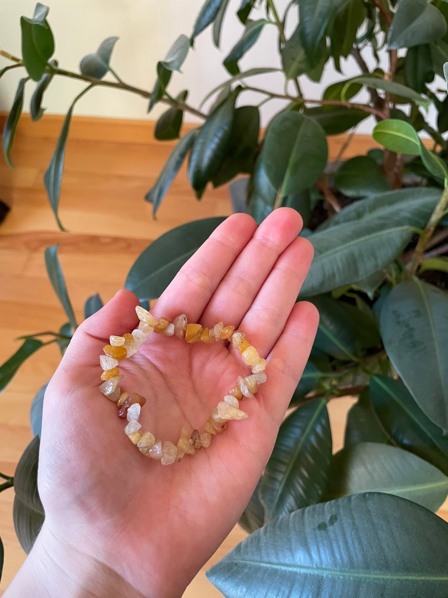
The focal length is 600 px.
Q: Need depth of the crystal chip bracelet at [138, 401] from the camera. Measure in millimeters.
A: 238
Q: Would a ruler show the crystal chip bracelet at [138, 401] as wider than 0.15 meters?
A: no
